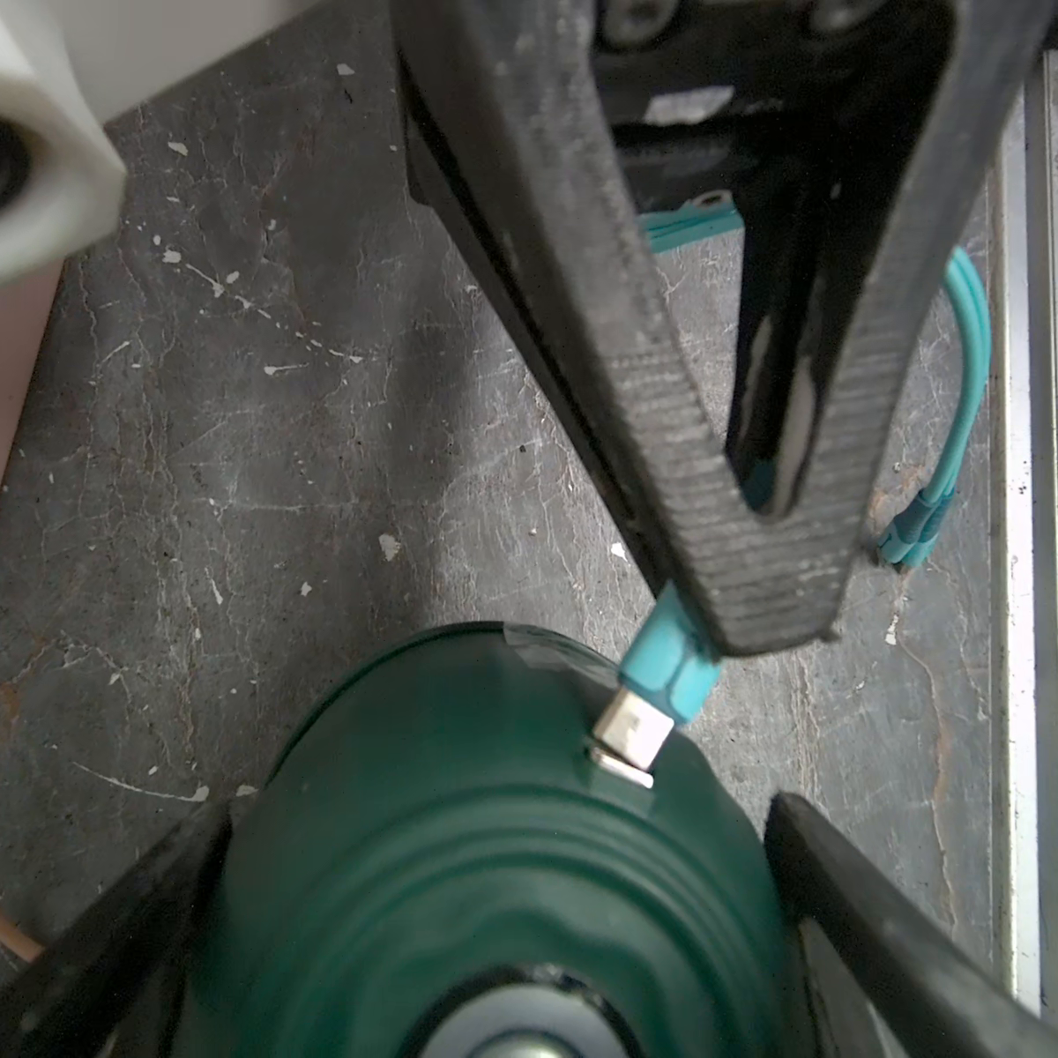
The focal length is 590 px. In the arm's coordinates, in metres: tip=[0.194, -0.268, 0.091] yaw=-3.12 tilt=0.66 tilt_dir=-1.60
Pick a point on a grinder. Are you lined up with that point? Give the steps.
Grinder: pixel (480, 881)
Spot straight below the gripper: (499, 840)
Gap right in the image ≈ -0.004 m
Gap up in the image ≈ 0.007 m (measured parallel to the ground, though from here the point appears below the landing spot)
Image right, in the arm's axes = (cos(yaw), sin(yaw)) = (cos(-3.12), sin(-3.12)) = (-1.000, -0.022)
Image up, in the arm's axes = (-sin(yaw), cos(yaw)) = (0.022, -1.000)
Move = gap right × image right + gap up × image up = -0.004 × (-1.000, -0.022) + 0.007 × (0.022, -1.000) = (0.004, -0.007) m
Target = tip + move = (0.194, -0.268) + (0.004, -0.007) = (0.198, -0.275) m
Length of the move = √(0.004² + (-0.007)²) = 0.008 m
Lined up (within 0.02 m)? 0.008 < 0.02, so yes
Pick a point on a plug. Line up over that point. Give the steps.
Plug: pixel (667, 662)
Spot straight below the gripper: (499, 840)
Gap right in the image ≈ 0.017 m
Gap up in the image ≈ 0.029 m
Image right, in the arm's axes = (cos(yaw), sin(yaw)) = (cos(-3.12), sin(-3.12)) = (-1.000, -0.022)
Image up, in the arm's axes = (-sin(yaw), cos(yaw)) = (0.022, -1.000)
Move = gap right × image right + gap up × image up = 0.017 × (-1.000, -0.022) + 0.029 × (0.022, -1.000) = (-0.016, -0.029) m
Target = tip + move = (0.194, -0.268) + (-0.016, -0.029) = (0.178, -0.297) m
Length of the move = √((-0.016)² + (-0.029)²) = 0.033 m
Lined up to begin with (within 0.02 m)? 0.033 ≥ 0.02, so no
